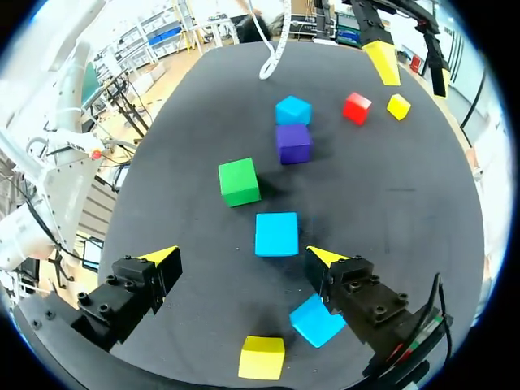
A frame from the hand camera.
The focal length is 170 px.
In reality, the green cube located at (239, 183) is 3.0 centimetres wide.
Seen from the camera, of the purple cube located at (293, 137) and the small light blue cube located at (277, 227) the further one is the purple cube.
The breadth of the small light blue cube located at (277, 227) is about 3.0 centimetres.
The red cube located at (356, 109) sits 17.2 centimetres from the camera.
